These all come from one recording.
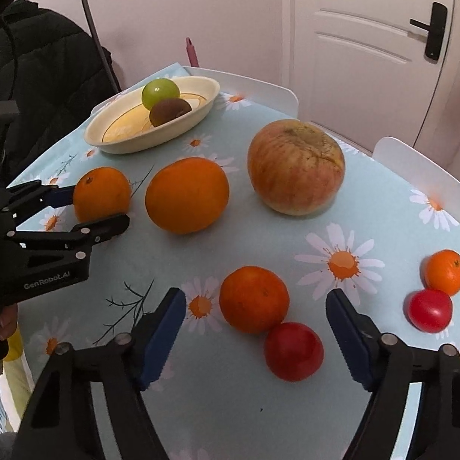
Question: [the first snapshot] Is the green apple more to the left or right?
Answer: left

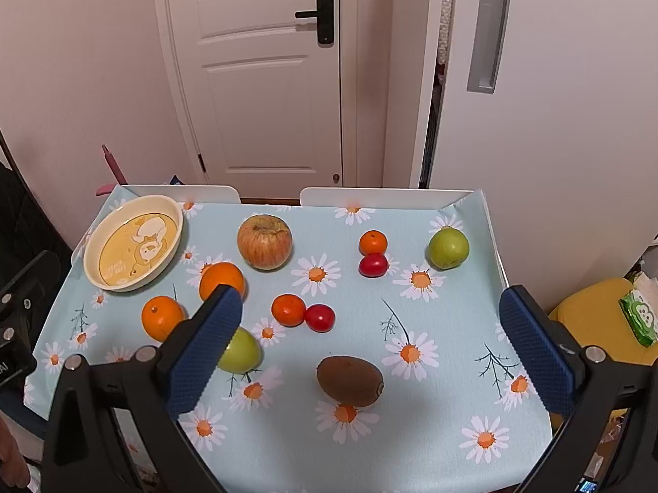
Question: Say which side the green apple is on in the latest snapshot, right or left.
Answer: right

